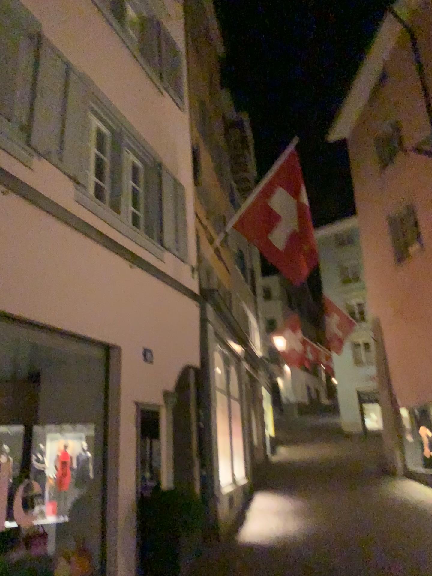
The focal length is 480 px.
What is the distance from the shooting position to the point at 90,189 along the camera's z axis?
4.84 meters

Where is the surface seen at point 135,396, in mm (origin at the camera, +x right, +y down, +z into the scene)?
(-825, 1176, 4934)

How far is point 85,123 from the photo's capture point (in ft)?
16.1

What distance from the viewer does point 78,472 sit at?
4500 millimetres

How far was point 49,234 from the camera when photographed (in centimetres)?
416

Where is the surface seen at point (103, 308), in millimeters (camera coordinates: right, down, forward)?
(-1106, 261, 4746)

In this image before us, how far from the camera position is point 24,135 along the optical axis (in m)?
4.07

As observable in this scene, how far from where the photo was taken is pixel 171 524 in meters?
4.54

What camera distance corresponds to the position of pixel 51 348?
14.0 feet

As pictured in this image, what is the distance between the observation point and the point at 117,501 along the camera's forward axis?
4469mm

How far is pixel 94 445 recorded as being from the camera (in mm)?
4703

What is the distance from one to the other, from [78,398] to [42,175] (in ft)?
6.94

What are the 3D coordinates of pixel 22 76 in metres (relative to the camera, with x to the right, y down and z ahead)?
(-1.67, -1.78, 4.16)

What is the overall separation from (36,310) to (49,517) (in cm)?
172
